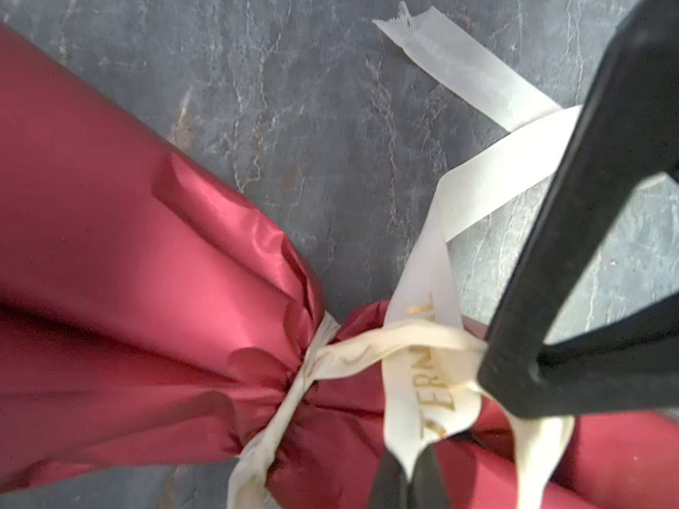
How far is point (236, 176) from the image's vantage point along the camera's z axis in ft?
0.59

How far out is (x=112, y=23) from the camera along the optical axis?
185 mm

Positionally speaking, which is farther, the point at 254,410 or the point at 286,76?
the point at 286,76

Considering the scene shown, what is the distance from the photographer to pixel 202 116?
0.18 meters

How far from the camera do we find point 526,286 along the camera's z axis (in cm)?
7.0

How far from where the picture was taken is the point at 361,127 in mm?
179

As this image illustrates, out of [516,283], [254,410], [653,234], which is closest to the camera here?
[516,283]

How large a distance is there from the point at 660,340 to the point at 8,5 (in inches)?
10.23

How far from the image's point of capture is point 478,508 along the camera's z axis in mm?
101

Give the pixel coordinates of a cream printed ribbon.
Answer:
(431,379)

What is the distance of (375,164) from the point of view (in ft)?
0.58

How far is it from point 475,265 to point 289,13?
5.46 inches

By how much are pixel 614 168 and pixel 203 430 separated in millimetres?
144

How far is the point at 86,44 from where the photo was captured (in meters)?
0.18

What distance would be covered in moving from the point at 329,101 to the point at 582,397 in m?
0.15

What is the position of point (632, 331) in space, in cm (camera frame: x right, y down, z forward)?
(6.3, 1.6, 7.5)

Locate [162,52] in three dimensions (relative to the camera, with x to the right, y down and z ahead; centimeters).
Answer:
(-7.6, -8.3, 18.4)

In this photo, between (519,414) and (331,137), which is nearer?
(519,414)
